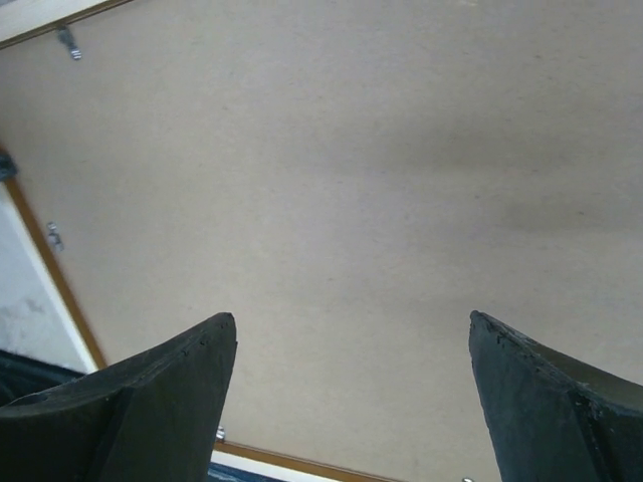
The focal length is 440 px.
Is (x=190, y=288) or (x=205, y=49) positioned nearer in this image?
(x=205, y=49)

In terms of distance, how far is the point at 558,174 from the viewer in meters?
0.172

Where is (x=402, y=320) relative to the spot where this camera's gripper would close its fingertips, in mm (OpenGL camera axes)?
(35, -16, -91)

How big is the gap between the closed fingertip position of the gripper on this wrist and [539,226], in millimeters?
99

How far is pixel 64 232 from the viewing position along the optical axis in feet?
1.141

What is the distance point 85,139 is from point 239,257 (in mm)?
127

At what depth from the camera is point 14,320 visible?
0.452 m

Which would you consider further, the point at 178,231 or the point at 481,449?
the point at 178,231

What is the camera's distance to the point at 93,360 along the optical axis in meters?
0.401

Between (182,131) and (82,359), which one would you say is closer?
(182,131)

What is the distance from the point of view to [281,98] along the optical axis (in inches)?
8.49

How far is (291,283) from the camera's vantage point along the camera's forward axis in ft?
0.866

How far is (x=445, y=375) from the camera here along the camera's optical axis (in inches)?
9.44

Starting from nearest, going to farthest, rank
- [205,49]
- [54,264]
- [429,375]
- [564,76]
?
[564,76], [205,49], [429,375], [54,264]

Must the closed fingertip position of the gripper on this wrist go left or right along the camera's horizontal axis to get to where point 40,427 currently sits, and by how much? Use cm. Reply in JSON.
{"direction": "left", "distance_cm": 4.6}

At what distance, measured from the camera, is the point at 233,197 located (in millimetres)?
256

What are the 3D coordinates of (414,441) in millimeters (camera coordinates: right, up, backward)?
(60, -129, -273)

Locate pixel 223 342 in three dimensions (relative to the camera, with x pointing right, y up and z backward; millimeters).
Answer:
(-29, -31, -134)

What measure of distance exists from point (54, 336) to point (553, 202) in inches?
17.41

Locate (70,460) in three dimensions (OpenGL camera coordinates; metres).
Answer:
(-0.036, -0.031, -0.064)

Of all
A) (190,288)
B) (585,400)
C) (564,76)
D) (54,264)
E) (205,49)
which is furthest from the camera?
(54,264)

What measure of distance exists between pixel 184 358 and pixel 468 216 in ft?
0.465

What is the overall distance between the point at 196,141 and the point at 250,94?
0.048 metres

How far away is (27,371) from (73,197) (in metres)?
0.262

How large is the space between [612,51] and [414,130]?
7.9cm

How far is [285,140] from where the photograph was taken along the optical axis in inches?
8.84

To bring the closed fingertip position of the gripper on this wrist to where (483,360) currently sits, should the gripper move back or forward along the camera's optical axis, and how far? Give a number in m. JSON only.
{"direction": "back", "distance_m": 0.022}
